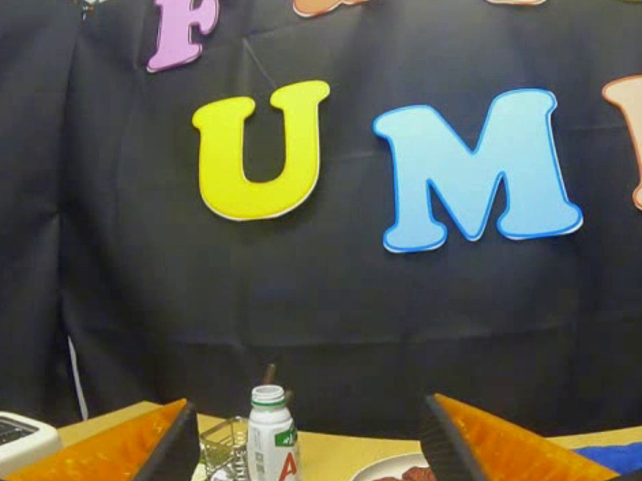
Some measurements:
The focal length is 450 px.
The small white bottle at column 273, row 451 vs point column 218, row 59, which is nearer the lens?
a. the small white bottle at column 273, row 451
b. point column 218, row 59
a. the small white bottle at column 273, row 451
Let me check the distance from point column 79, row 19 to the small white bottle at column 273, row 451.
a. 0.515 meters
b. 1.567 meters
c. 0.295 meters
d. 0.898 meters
b. 1.567 meters
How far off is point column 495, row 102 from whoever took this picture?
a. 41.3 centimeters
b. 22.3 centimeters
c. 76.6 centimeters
c. 76.6 centimeters
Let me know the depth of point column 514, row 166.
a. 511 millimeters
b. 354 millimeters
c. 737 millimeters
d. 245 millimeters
c. 737 millimeters
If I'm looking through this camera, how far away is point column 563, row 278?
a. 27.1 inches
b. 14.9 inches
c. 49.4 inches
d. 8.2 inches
a. 27.1 inches
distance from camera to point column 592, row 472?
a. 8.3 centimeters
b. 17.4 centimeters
a. 8.3 centimeters
